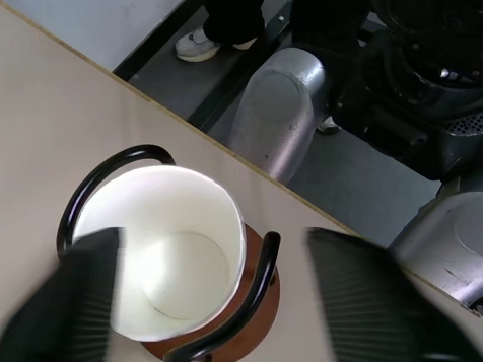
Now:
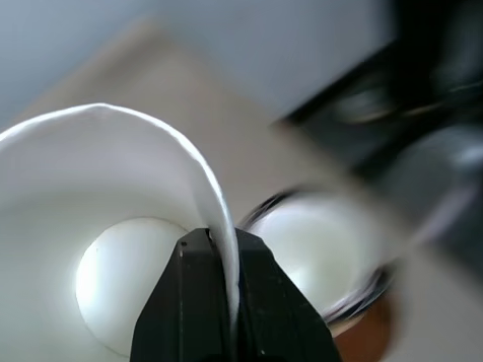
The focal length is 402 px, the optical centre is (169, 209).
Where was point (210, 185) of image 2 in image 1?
moved
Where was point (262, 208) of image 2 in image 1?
[99, 172]
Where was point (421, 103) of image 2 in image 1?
[249, 36]
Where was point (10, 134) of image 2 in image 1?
moved
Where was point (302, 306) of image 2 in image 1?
on the gripper
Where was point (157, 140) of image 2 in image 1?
moved
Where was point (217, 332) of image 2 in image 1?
on the gripper
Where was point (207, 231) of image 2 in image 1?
on the gripper
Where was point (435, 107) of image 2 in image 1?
[261, 40]
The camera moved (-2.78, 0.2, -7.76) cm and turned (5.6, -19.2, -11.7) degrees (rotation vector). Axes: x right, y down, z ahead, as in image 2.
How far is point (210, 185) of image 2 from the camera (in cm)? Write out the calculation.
Match in image 1: it moved, so can't triangulate
Depth ≈ 8.0 cm
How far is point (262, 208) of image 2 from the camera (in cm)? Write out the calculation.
Match in image 1: (99, 172)
Lens distortion: small
Without the rotation = (99, 172) rotated by (-5.6, 19.2, 11.7) degrees = (239, 212)
Shift in x = 239 - 262 = -23 px
Pixels from centre = 239 - 169 = 70 px
Depth = (focal length × move right - pixels from centre × move ahead) / shift = (402 × (-2.78) - 70 × (-7.76)) / (-23) = (-1117.56 - (-543.2)) / (-23) = -574.36 / (-23) = 25.0 cm
